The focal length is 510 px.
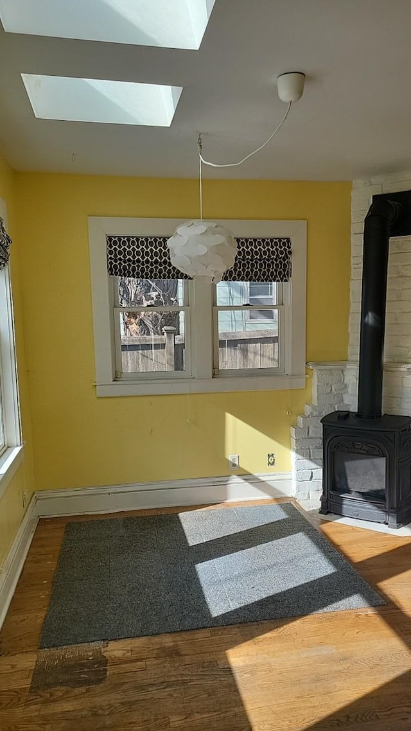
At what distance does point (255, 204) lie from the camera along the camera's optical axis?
3930 millimetres

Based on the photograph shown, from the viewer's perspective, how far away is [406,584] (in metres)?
2.89

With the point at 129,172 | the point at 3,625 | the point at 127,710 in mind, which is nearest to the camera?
the point at 127,710

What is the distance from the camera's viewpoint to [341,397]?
413 centimetres

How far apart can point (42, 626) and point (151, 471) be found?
1.56 meters

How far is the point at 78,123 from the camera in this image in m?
2.58

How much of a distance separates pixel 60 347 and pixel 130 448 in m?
0.93

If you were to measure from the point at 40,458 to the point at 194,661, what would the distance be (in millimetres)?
2030

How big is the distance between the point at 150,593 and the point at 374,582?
4.15ft

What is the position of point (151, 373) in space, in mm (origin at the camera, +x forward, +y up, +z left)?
(3982, -62, 420)

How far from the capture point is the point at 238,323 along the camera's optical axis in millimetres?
4059

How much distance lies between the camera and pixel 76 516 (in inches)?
153

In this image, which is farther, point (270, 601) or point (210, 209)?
point (210, 209)

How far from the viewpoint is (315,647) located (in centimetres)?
240

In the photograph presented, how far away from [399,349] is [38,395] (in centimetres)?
273

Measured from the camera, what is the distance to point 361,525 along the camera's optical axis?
3.61 m

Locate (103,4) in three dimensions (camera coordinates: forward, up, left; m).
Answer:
(1.82, 1.28, 0.36)

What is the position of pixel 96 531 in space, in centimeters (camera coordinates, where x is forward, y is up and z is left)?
(361, -116, 77)

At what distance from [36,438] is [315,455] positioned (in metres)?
2.18

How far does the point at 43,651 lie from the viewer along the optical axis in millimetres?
2406

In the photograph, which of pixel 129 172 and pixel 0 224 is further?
pixel 129 172

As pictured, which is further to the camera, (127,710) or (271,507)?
(271,507)

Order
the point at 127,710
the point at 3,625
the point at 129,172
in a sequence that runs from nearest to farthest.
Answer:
the point at 127,710, the point at 3,625, the point at 129,172
